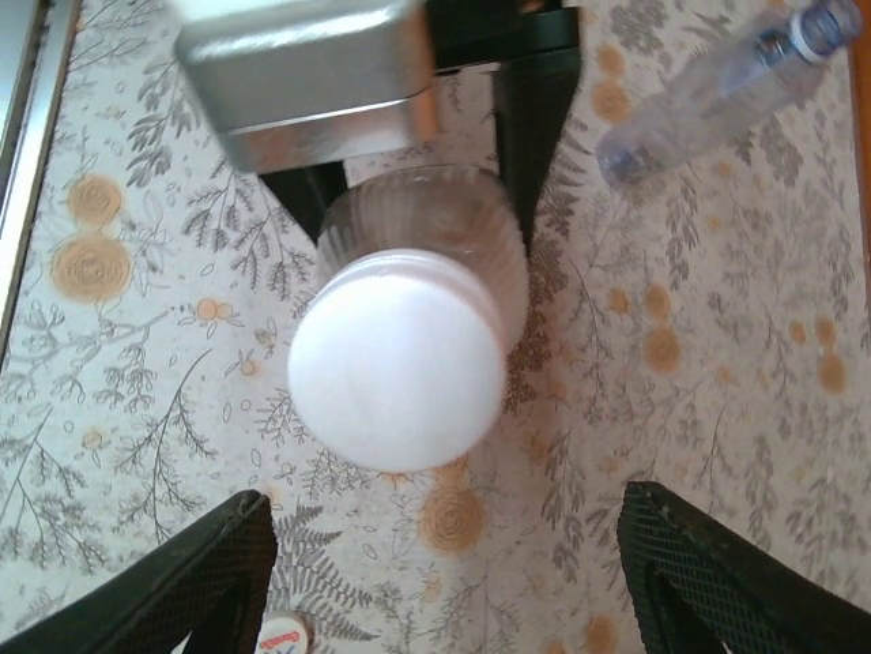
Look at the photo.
Which direction, left or right, would a camera pan that heads away from the bottle seen at column 764, row 68?
1: right
2: left
Answer: 2
With left and right reversed by mistake, which of the white cap seen at column 398, row 364 or the bottle seen at column 764, row 68 would be picked as 'the one on the right'?
1: the white cap
2: the bottle
Answer: 1
First claim: the white cap seen at column 398, row 364 is closer to the camera than the bottle seen at column 764, row 68. Second claim: the bottle seen at column 764, row 68 is closer to the camera than the white cap seen at column 398, row 364. Which should be rejected, the first claim or the second claim?
1: the second claim
2: the first claim
Answer: 1
Would a student be correct in claiming the camera is closer to the white cap seen at column 398, row 364 than to the bottle seen at column 764, row 68?
1: yes
2: no
Answer: 1
